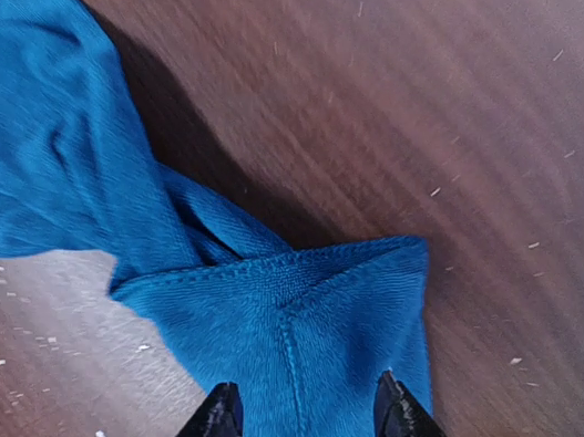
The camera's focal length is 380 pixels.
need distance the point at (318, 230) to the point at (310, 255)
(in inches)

About 1.0 in, straight-line.

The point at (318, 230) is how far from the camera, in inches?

It's 6.7 in away.

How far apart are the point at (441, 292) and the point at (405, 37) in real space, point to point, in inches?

Somewhere around 5.1 in.

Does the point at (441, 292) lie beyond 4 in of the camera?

yes

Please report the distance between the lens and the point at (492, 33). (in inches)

6.6 in or so.

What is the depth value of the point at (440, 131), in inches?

Roughly 6.6 in.

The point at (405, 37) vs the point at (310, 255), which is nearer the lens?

I'd say the point at (310, 255).

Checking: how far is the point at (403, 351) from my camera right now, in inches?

Roughly 6.2 in.

